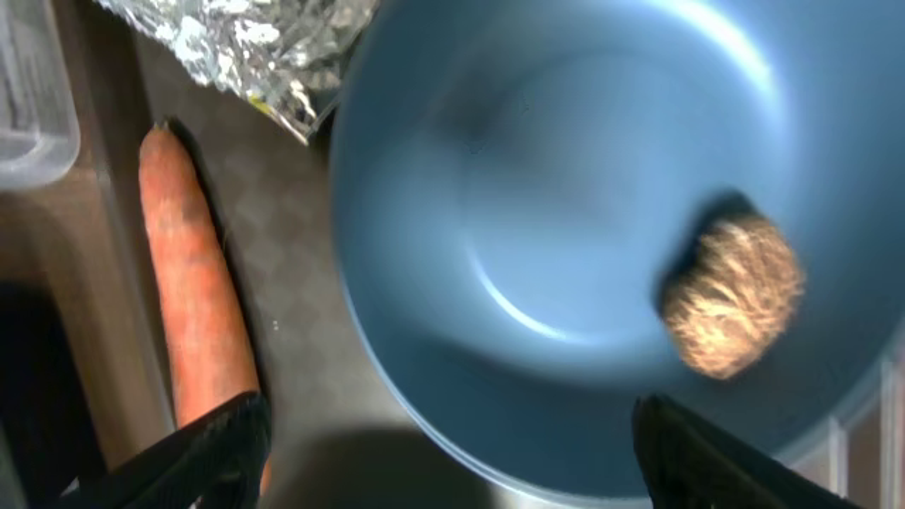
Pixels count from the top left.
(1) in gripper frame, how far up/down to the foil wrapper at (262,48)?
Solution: The up/down move of the end effector in its own frame that lines it up with the foil wrapper at (262,48) is 6.7 cm up.
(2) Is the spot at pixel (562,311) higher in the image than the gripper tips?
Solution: Yes.
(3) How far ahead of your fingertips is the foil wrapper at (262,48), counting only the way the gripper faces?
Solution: Along the tool axis, the foil wrapper at (262,48) sits beyond the tool tip by 9.3 cm.
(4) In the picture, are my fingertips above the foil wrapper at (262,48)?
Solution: No.
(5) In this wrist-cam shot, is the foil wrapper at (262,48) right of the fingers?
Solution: No.
